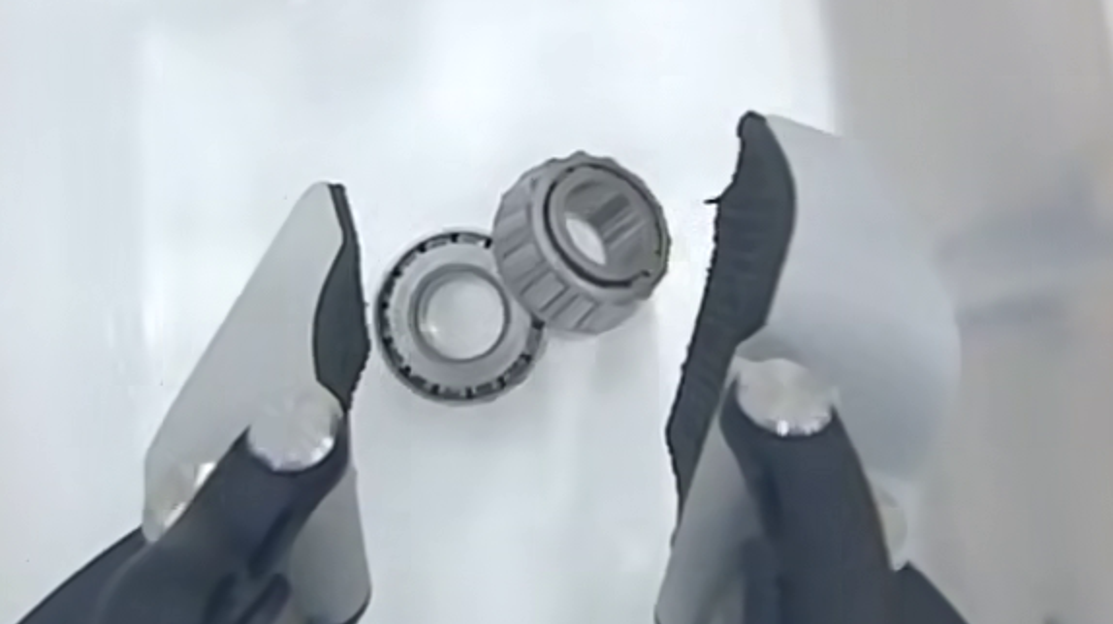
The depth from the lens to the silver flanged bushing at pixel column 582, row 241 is 7.5 inches.
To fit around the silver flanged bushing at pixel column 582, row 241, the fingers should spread 1.4 inches.
